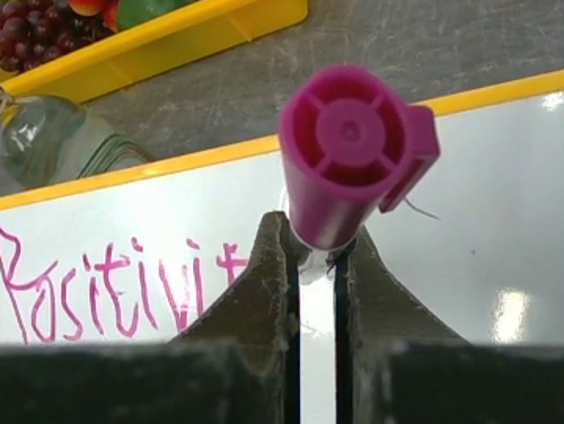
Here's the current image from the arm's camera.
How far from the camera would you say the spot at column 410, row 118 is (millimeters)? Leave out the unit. 59
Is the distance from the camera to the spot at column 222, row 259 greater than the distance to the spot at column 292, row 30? No
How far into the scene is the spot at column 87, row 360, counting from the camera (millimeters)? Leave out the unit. 39
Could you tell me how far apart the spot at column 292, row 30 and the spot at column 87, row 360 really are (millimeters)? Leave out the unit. 479
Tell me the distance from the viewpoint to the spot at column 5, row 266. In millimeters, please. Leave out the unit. 287
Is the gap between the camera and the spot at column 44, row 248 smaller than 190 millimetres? No
